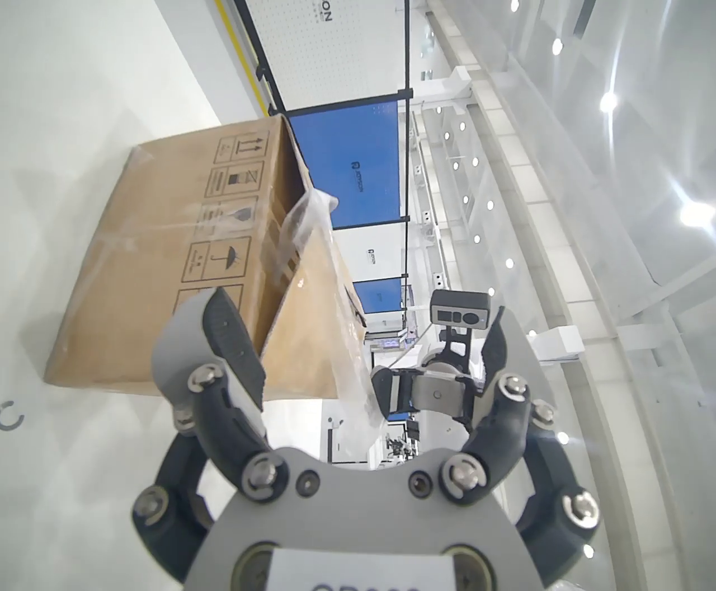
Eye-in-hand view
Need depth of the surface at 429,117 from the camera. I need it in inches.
317.4 inches
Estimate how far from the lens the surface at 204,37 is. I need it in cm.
135.2 centimetres
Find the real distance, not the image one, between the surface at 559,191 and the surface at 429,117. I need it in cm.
442.2 centimetres
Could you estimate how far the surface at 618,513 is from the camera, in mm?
4396 millimetres
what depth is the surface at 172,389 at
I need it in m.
0.071 metres
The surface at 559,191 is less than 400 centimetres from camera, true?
No
